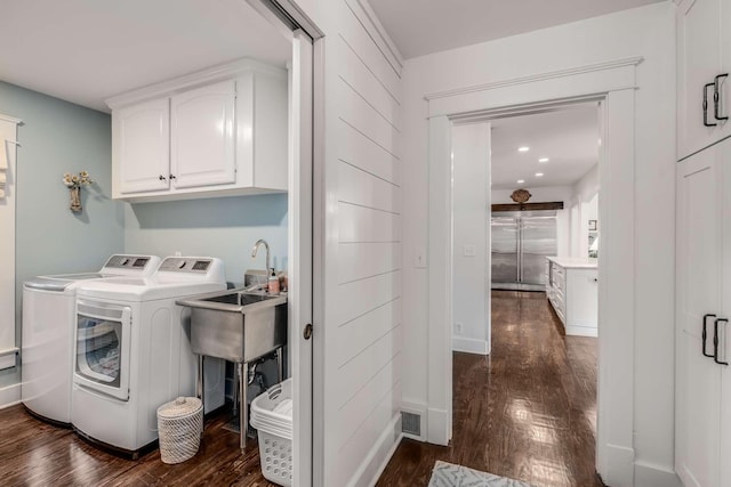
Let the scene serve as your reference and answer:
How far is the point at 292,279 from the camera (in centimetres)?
126

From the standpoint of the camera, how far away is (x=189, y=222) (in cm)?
282

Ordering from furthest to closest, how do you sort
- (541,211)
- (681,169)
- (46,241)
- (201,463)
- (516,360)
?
1. (541,211)
2. (516,360)
3. (46,241)
4. (201,463)
5. (681,169)

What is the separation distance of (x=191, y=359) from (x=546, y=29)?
2921 mm

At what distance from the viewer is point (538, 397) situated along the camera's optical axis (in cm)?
261

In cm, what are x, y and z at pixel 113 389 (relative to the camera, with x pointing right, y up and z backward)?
(-146, -85, -189)

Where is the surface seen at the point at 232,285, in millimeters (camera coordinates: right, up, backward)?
(-1060, -337, -2600)

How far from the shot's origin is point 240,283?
2566mm

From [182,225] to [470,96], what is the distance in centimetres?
252

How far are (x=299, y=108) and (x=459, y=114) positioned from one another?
3.72 ft

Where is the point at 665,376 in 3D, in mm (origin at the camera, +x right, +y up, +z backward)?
(1450, -646, -1578)

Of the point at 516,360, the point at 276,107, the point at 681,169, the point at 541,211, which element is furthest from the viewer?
the point at 541,211

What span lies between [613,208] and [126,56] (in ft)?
9.83

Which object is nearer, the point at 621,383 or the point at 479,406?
the point at 621,383

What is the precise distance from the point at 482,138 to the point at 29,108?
4.08m

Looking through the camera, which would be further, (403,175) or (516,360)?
(516,360)

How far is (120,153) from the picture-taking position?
269 cm

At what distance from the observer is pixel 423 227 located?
205 centimetres

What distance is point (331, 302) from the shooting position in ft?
4.31

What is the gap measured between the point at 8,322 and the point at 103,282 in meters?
1.07

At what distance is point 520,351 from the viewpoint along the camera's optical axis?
12.2 feet

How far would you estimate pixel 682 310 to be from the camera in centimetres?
150

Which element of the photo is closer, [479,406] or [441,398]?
[441,398]
